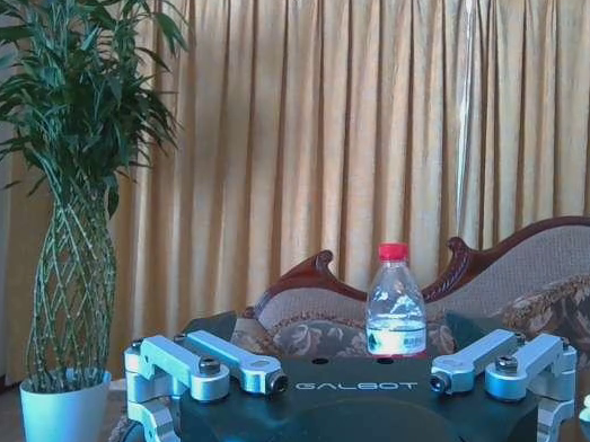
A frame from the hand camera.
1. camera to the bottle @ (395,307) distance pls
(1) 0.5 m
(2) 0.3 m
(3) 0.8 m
1
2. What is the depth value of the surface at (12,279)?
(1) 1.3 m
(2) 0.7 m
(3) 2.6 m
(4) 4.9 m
3
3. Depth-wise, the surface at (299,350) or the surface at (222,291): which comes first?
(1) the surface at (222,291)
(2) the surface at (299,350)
2
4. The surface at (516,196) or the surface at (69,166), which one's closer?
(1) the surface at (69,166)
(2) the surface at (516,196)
1
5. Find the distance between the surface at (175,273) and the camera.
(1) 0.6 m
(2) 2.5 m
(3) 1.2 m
2
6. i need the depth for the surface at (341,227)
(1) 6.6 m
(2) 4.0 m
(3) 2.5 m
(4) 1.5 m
3
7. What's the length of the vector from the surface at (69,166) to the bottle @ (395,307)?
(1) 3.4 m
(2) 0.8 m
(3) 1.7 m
3
